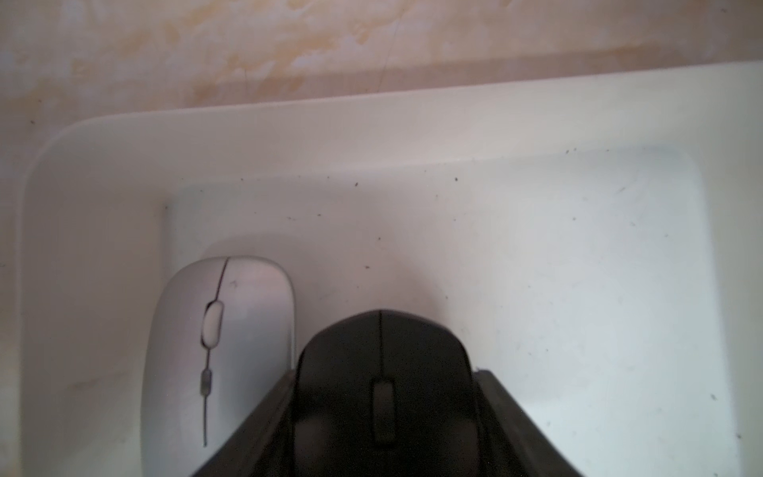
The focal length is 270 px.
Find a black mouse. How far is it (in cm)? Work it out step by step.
Location: (385, 408)
Edge pixels: (294, 393), (474, 392)
Apparent size = √((474 - 294)² + (393 - 392)²) = 180 px
True size ≈ 5.2 cm
Depth = focal length × true size / apparent size = 270 × 5.2 / 180 = 7.8 cm
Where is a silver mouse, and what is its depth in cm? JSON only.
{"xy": [221, 340], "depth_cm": 9.7}
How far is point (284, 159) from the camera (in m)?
0.114
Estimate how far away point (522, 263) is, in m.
0.121
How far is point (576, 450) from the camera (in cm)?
11.7
